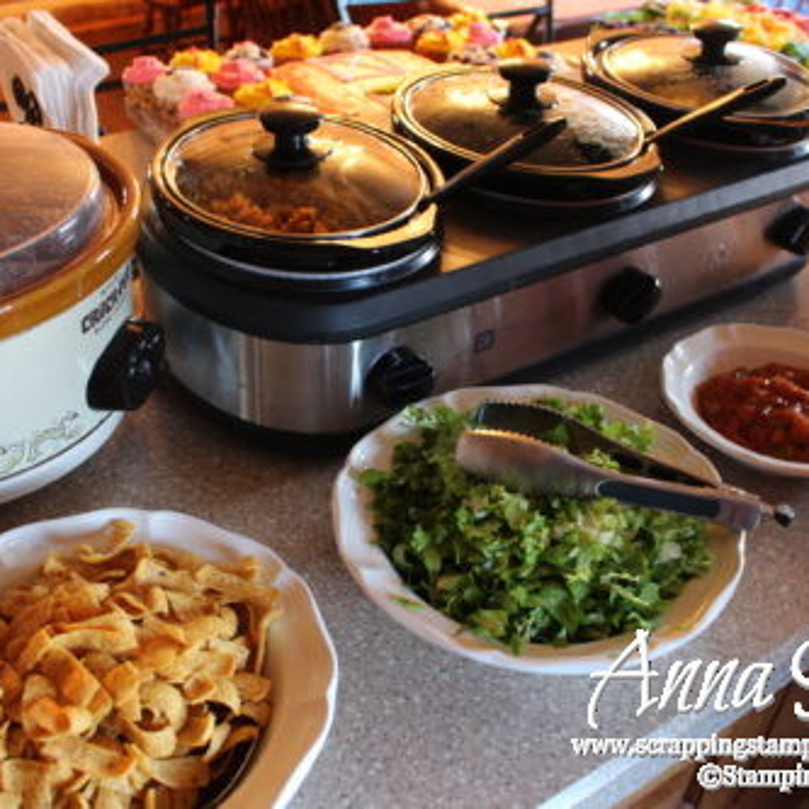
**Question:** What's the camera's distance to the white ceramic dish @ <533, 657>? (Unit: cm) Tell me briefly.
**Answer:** In camera coordinates, the white ceramic dish @ <533, 657> has a depth of 77.0 centimeters.

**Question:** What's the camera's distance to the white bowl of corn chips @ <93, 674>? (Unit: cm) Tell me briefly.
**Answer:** In camera coordinates, the white bowl of corn chips @ <93, 674> has a depth of 70.5 centimeters.

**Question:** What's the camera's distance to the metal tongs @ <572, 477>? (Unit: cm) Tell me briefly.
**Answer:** In camera coordinates, the metal tongs @ <572, 477> has a depth of 81.7 centimeters.

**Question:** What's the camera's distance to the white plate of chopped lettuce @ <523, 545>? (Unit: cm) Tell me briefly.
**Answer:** In camera coordinates, the white plate of chopped lettuce @ <523, 545> has a depth of 80.5 centimeters.

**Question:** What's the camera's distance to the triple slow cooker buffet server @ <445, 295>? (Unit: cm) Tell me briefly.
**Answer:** In camera coordinates, the triple slow cooker buffet server @ <445, 295> has a depth of 90.8 centimeters.

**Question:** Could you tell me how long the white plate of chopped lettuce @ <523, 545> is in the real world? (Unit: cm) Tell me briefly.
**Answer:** At full length, the white plate of chopped lettuce @ <523, 545> measures close to 25.8 centimeters.

